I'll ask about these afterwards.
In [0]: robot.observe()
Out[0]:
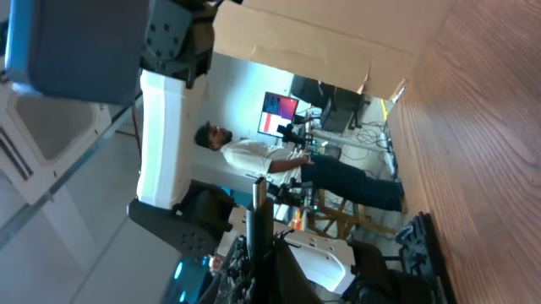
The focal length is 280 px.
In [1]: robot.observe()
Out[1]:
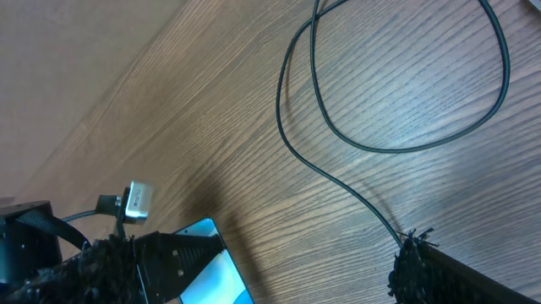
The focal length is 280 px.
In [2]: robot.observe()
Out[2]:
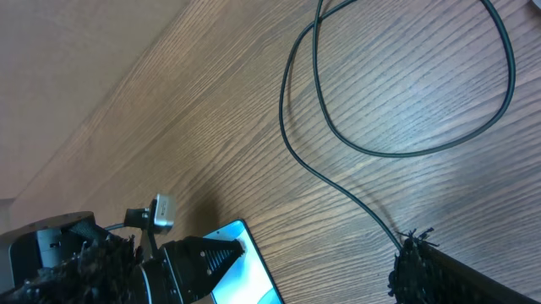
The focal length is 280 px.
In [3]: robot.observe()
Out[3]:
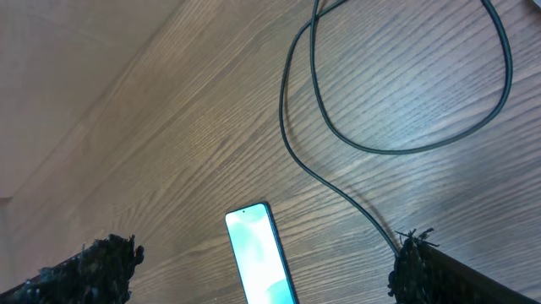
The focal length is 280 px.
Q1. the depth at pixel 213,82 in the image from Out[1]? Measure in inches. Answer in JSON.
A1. {"answer_in": 17.0}

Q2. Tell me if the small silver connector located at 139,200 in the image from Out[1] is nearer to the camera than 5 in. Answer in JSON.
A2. {"answer": false}

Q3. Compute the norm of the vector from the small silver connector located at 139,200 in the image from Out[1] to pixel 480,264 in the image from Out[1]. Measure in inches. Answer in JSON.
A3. {"answer_in": 13.6}

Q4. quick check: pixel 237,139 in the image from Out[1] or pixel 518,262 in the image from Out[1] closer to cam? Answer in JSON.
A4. {"answer": "pixel 518,262 in the image from Out[1]"}

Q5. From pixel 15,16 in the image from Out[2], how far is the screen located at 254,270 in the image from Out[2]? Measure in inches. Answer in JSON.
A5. {"answer_in": 19.3}

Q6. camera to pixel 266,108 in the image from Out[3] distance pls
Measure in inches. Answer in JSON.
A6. {"answer_in": 14.8}

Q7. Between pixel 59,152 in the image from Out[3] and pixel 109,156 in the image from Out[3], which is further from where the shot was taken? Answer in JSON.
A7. {"answer": "pixel 59,152 in the image from Out[3]"}

